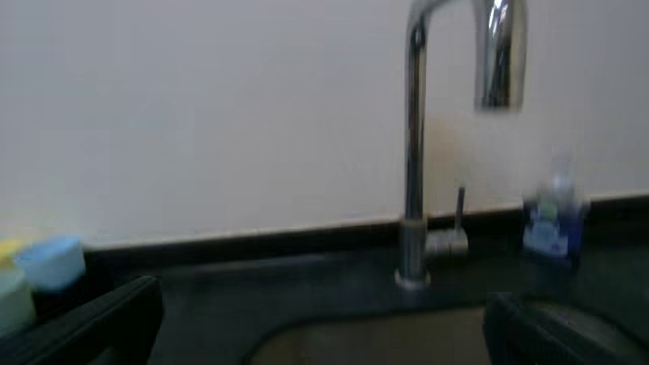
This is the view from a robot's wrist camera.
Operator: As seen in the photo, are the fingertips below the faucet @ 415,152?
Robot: yes
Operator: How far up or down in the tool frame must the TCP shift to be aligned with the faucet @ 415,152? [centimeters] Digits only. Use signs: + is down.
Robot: 8.5
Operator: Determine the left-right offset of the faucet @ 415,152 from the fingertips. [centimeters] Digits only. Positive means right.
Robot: 11.0
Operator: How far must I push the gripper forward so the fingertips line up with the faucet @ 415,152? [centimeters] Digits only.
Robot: 32.1
